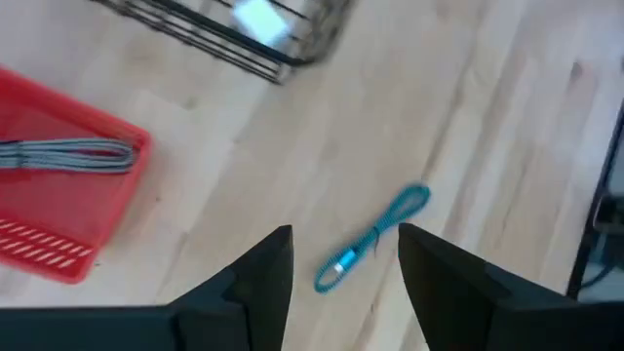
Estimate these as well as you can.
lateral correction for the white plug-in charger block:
left
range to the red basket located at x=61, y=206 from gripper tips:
0.258 metres
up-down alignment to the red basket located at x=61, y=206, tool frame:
0.052 metres down
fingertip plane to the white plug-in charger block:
0.214 metres
